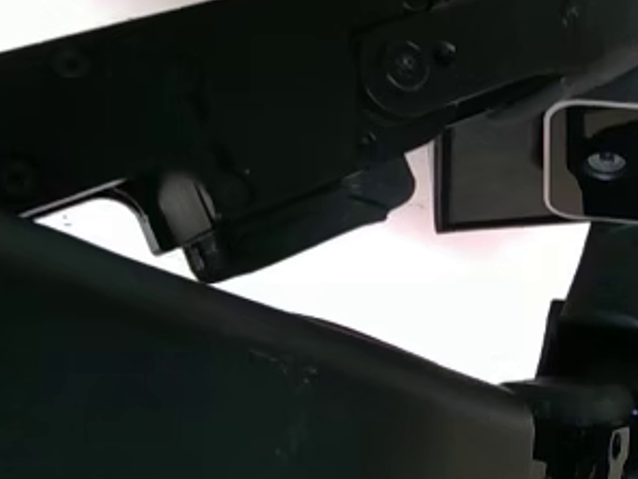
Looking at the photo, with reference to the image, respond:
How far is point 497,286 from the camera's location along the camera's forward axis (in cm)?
31.4

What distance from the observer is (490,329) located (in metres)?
0.348

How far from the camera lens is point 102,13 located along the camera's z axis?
192 mm

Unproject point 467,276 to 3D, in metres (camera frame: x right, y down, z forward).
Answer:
(0.054, 0.013, 0.304)

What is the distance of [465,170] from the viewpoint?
178 mm

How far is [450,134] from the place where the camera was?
0.168m

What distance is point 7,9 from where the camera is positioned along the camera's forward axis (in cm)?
19.2

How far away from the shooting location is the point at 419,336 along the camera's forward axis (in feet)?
1.151

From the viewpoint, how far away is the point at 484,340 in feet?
1.173

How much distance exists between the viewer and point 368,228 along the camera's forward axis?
27.4 centimetres

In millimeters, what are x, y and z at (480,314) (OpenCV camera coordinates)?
(65, 30, 335)
